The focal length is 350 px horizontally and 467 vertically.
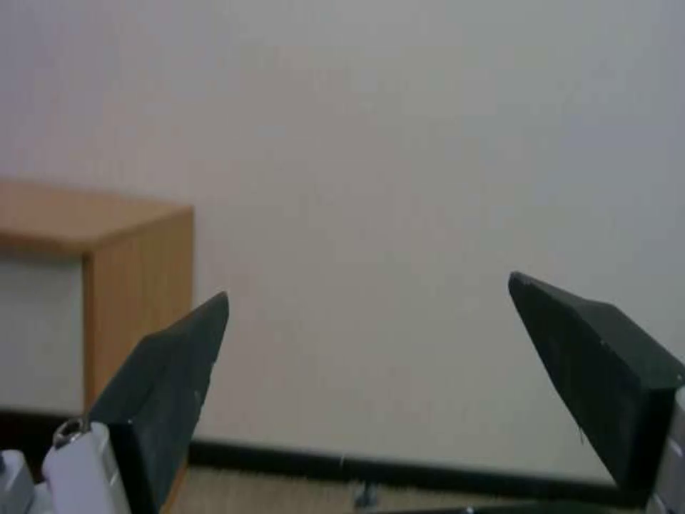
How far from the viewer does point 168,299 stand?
612 mm

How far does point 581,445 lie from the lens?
2.724 feet

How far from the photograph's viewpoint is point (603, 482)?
846 mm

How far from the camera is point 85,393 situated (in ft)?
1.402
